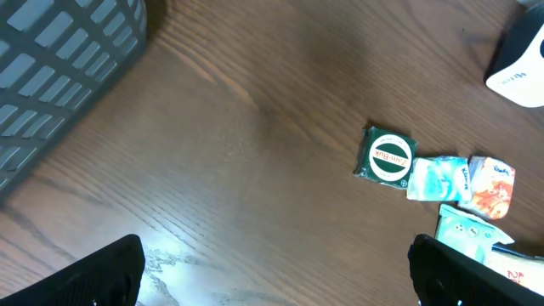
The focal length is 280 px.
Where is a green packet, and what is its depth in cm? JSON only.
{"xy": [386, 154], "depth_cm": 33.0}
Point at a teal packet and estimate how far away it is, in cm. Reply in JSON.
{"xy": [465, 233], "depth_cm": 34.5}
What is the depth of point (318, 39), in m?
0.358
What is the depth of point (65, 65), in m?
0.209
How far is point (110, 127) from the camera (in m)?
0.311
